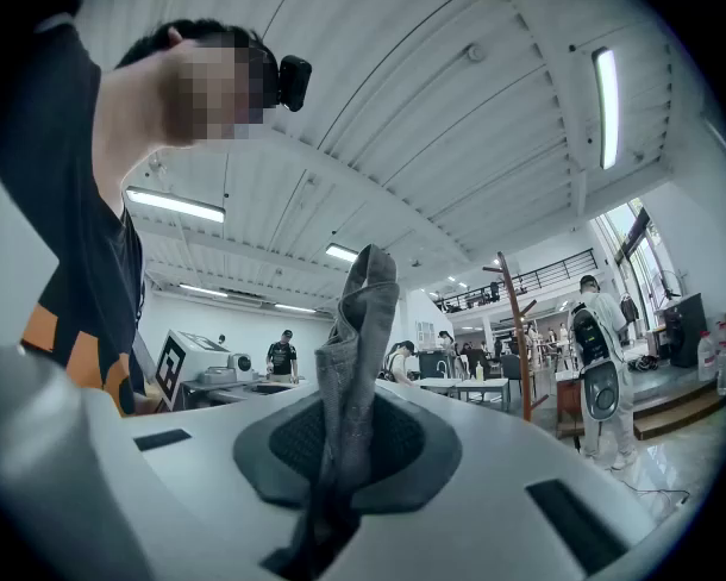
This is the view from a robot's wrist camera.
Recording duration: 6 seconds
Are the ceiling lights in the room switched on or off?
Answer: Switched on
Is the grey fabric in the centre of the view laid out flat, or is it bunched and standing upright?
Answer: The grey fabric is bunched and standing upright.
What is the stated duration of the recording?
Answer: 6 seconds
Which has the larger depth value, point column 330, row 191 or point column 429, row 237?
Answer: Ranking point column 330, row 191 and point column 429, row 237 by depth, the farther comes out as point column 429, row 237.
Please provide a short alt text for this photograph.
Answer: A wide-angle view of a bright, white-walled workspace with several people and a piece of grey fabric in the foreground.
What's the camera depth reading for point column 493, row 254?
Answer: The depth at point column 493, row 254 is 267 cm.
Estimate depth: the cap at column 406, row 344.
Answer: Measured from the camera, the cap at column 406, row 344 is 230 cm away.
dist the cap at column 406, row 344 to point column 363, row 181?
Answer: The direct distance between the cap at column 406, row 344 and point column 363, row 181 works out to 200 cm.
